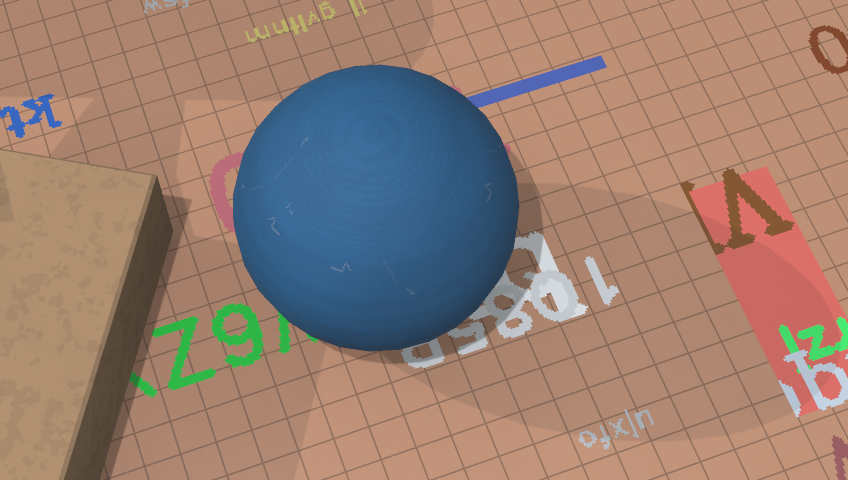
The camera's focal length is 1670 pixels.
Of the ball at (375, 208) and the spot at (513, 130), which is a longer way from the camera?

The spot at (513, 130) is deeper.

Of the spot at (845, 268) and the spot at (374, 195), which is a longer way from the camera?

The spot at (845, 268) is deeper.

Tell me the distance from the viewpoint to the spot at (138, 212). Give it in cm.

It's roughly 35.8 cm from the lens.

